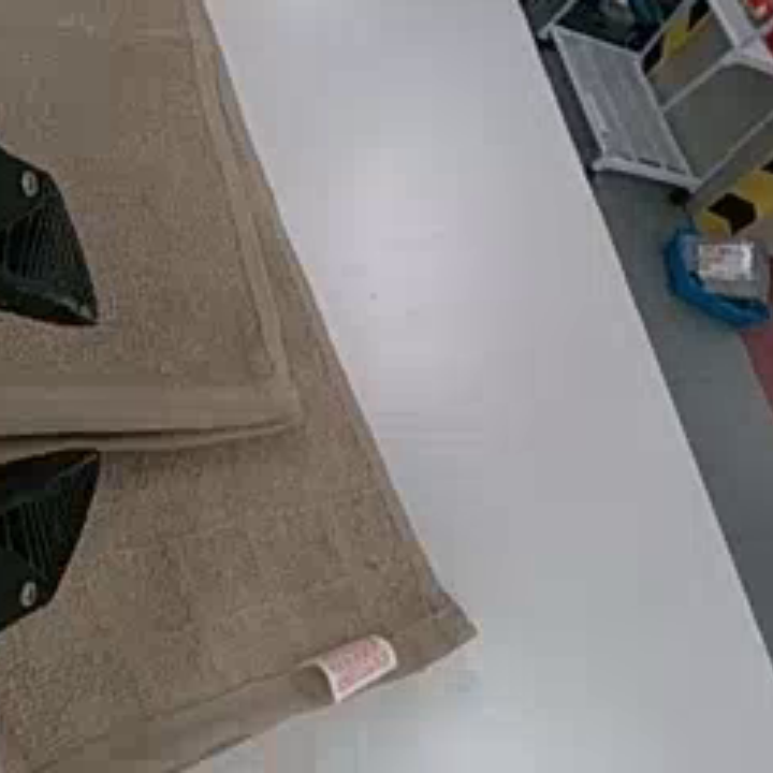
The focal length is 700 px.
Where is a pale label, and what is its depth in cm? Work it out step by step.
Position in the image: (355, 665)
Edges: (327, 680), (389, 645)
Span in pixels = √((389 - 327)² + (680 - 645)²) = 71 px
Actual span ≈ 2.4 cm
Distance from the camera = focal length × actual span / span in pixels = 700 × 2.4 / 71 = 23.7 cm
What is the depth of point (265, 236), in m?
0.33
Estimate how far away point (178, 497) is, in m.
0.26
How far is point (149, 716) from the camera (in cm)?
22.3
